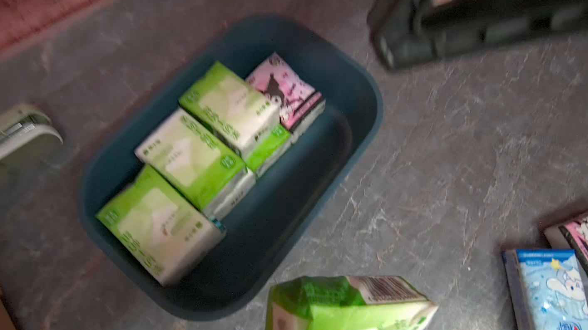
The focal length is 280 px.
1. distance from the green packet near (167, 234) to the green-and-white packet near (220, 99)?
11.5 cm.
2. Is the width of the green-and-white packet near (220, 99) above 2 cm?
Yes.
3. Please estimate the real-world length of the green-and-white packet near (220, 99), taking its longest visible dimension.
7.4 cm.
